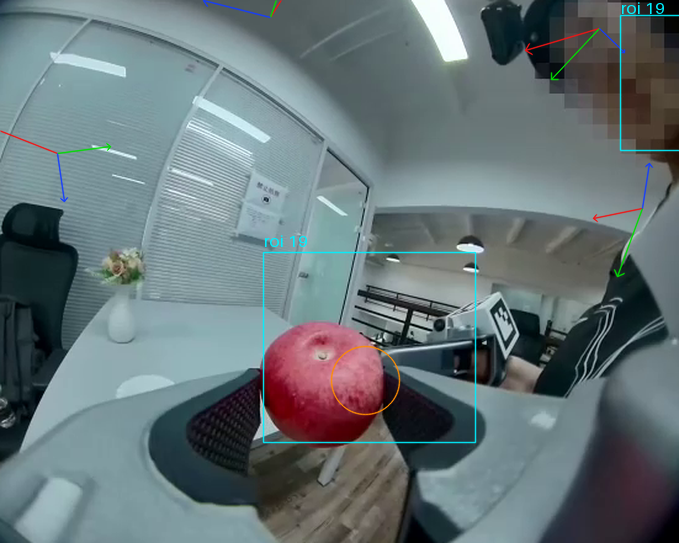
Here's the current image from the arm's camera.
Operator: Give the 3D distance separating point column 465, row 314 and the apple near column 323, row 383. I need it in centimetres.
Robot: 21 centimetres
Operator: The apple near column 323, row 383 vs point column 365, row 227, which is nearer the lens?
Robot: the apple near column 323, row 383
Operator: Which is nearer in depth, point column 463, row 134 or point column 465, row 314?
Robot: point column 465, row 314
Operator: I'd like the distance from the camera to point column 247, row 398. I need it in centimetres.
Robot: 7 centimetres
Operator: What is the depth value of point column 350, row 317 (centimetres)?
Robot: 235 centimetres
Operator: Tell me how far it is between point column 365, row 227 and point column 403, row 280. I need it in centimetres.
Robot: 366 centimetres
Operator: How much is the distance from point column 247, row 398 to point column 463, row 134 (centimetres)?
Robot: 319 centimetres
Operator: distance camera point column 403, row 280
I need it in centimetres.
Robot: 557 centimetres
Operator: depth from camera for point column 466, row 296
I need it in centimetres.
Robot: 483 centimetres
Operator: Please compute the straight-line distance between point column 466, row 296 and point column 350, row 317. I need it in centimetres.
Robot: 432 centimetres
